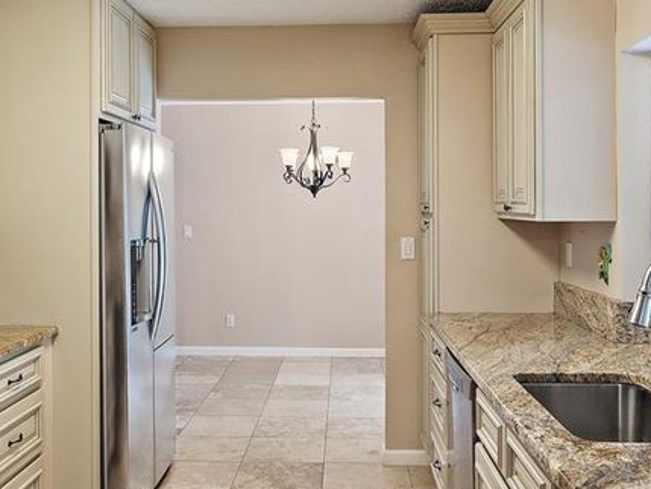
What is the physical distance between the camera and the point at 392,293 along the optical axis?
408 centimetres

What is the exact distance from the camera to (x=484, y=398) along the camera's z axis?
228cm

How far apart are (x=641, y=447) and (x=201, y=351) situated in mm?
5546

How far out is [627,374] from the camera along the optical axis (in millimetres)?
2341

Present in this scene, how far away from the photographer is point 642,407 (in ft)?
7.43

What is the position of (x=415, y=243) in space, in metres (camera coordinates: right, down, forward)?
(0.48, -0.01, 4.06)

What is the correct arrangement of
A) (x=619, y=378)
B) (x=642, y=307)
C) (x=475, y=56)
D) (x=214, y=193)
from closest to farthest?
(x=642, y=307) → (x=619, y=378) → (x=475, y=56) → (x=214, y=193)

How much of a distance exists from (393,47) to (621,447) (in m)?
2.80

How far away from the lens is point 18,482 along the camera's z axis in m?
2.86

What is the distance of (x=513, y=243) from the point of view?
11.9 ft

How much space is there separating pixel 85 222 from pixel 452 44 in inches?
75.4

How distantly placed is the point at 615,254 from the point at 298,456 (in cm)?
211

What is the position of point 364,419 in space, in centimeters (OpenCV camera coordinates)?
(25, 111, 486)

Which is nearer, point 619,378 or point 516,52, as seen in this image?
point 619,378

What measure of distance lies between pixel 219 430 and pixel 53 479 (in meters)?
1.58

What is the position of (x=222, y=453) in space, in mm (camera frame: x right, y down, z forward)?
(-578, 1155, 4225)

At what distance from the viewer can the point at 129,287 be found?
324 cm

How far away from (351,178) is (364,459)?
316 centimetres

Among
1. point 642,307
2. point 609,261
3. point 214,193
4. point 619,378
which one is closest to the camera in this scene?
point 642,307

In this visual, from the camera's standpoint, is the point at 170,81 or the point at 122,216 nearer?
the point at 122,216

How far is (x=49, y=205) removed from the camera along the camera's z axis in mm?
3101

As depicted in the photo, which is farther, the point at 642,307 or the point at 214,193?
the point at 214,193

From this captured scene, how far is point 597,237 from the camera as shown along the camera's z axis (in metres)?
3.12
